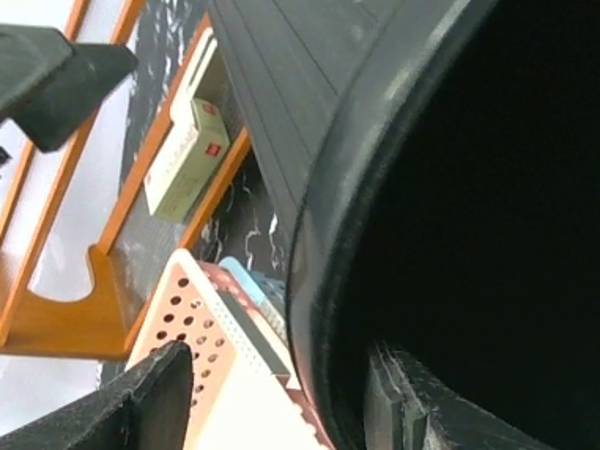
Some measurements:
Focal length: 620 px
camera to the spot at pixel <323, 299> distance pls About 11.4 centimeters
i need the depth for the spot at pixel <501, 332> About 21.9 centimeters
Camera-to-spot at pixel <378, 424> range? About 12.2 centimeters
If I'm looking through this camera, how far away is the spot at pixel <564, 368>? About 22.6 centimeters
Relative to the camera, is the spot at pixel <262, 417> nearer than the spot at pixel <334, 384>? No
